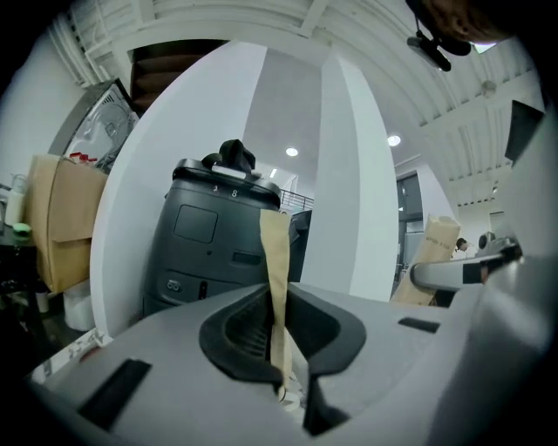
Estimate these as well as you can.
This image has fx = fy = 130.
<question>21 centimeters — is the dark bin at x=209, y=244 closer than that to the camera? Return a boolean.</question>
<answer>False</answer>
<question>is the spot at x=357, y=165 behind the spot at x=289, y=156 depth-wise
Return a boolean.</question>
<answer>False</answer>
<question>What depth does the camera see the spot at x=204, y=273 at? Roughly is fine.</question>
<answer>43 centimeters.</answer>
